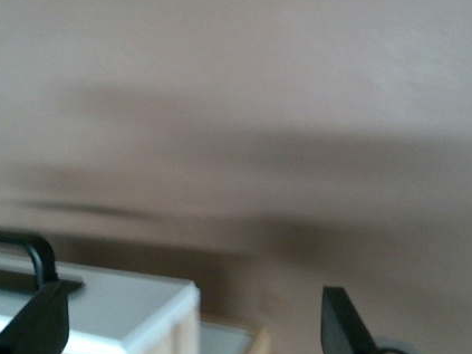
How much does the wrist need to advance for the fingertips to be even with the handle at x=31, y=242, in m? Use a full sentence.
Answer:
Projected onto the approach axis, the distance from the fingertips to the handle at x=31, y=242 comes to 0.096 metres.
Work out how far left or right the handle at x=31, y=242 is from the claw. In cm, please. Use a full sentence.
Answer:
Lining my fingers up with the handle at x=31, y=242 takes a sideways move of 10.7 centimetres to the left.
